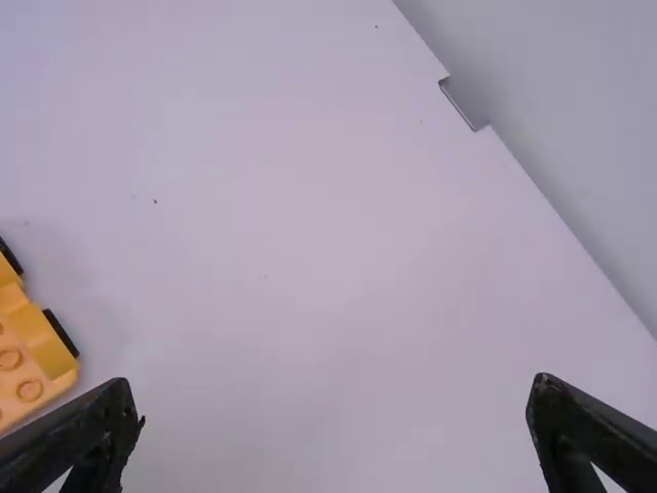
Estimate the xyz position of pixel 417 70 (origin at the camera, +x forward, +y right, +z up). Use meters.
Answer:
(0.402, 0.088, 0.182)

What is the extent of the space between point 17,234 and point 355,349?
198 mm

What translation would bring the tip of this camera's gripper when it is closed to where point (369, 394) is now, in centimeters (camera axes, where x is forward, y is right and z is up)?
(15.9, 2.4, -5.6)

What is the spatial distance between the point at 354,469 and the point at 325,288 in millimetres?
110

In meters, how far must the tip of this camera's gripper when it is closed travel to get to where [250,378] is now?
0.144

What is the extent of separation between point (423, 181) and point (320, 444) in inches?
8.80

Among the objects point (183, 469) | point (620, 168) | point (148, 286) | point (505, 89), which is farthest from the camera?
point (505, 89)

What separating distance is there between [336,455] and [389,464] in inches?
1.43

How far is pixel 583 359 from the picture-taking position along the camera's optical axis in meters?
0.352

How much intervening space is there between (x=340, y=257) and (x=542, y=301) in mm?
201

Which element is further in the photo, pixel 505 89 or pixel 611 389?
pixel 505 89

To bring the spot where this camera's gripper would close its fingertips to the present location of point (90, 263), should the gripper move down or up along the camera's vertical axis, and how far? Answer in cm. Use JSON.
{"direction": "up", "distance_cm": 2.8}

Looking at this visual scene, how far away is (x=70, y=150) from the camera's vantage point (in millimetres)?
229

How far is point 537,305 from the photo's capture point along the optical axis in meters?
0.352

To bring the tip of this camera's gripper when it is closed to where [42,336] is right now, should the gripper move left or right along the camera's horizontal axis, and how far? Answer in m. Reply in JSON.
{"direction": "left", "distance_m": 0.121}

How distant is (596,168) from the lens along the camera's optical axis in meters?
0.397

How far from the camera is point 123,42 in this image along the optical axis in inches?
10.62

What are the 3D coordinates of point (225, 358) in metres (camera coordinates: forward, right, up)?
(0.224, -0.058, -0.060)

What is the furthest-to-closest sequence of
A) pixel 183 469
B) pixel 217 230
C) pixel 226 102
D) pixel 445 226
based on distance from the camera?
pixel 445 226, pixel 226 102, pixel 217 230, pixel 183 469

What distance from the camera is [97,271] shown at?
0.213 metres

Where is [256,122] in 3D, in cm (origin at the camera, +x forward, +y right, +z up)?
(29.3, -5.4, 9.4)

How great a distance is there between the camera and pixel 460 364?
292mm

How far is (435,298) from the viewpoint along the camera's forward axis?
0.305 metres

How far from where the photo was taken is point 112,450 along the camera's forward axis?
8.6cm

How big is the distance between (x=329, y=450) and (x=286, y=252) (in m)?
0.122

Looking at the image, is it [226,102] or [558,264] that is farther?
[558,264]

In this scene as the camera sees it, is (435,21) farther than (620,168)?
Yes
